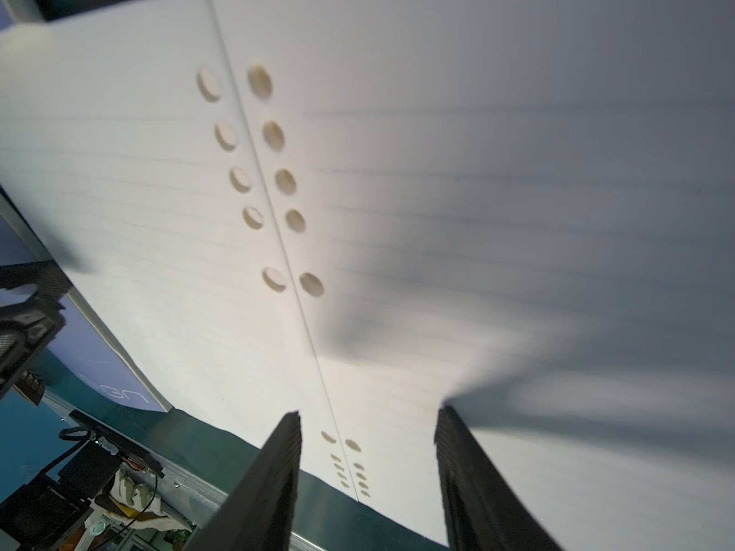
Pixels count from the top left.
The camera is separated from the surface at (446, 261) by 6.8 cm.
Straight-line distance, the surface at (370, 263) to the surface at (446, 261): 1.8 cm.
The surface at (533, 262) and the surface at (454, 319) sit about 2.3 cm from each other.
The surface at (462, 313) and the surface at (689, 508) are 7.8 cm apart.
